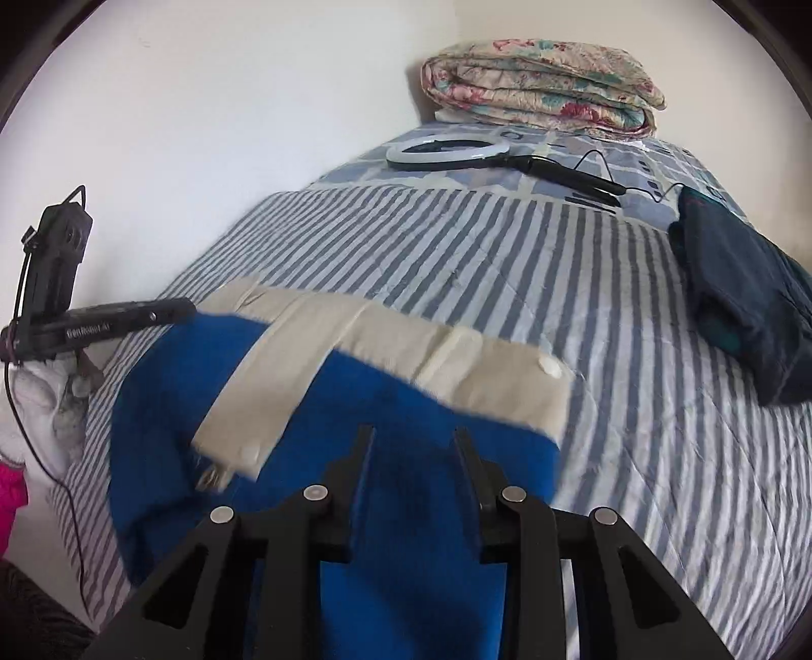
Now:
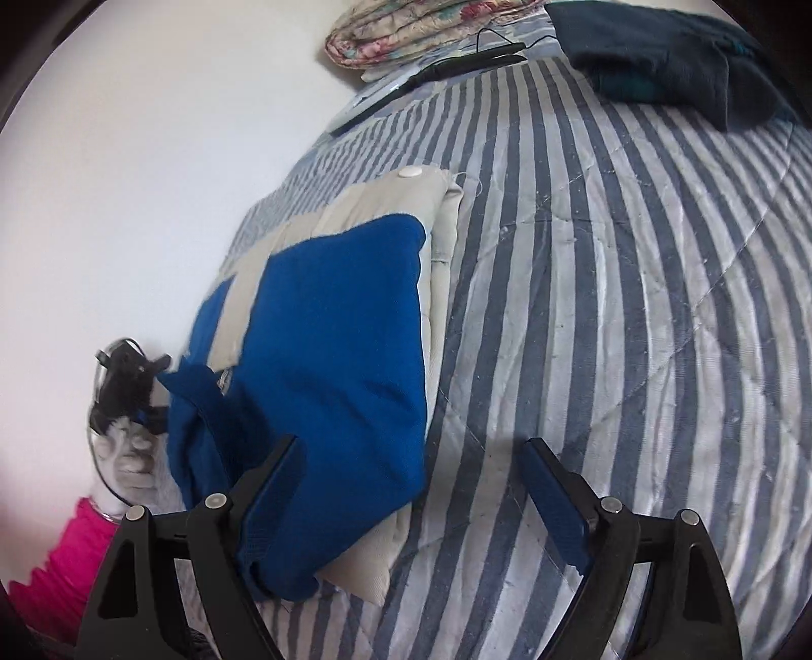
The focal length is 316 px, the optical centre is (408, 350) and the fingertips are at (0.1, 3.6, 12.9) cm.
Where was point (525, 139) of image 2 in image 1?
[624, 343]
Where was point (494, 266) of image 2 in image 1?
[576, 500]
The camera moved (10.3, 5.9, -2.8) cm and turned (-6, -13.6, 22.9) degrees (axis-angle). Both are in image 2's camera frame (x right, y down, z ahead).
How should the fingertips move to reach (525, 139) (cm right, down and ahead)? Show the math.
Match in image 1: (624, 343)
Lens distortion: too large to triangulate
Depth ≈ 18.3 cm
Right of the camera ≈ 8.7 cm
Down from the camera ≈ -15.7 cm
Offset = (right, down, depth) - fingertips = (8.7, -15.7, 18.3) - (0.1, 3.6, 12.9) = (8.6, -19.3, 5.4) cm
Between the fingers? no
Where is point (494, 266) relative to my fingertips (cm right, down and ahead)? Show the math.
Match in image 1: (576, 500)
Lens distortion: too large to triangulate
Depth ≈ 14.8 cm
Right of the camera ≈ 4.2 cm
Down from the camera ≈ -4.2 cm
Offset = (right, down, depth) - fingertips = (4.2, -4.2, 14.8) - (0.1, 3.6, 12.9) = (4.1, -7.8, 1.9) cm
Between the fingers? no
